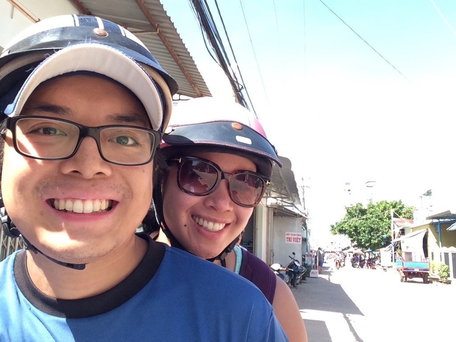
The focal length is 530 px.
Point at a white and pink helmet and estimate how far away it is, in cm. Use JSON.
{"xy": [218, 132], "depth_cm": 76.1}
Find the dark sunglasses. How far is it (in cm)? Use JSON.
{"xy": [212, 177], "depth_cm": 77.3}
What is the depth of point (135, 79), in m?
0.580
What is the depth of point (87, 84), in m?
0.578
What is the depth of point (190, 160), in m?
0.763
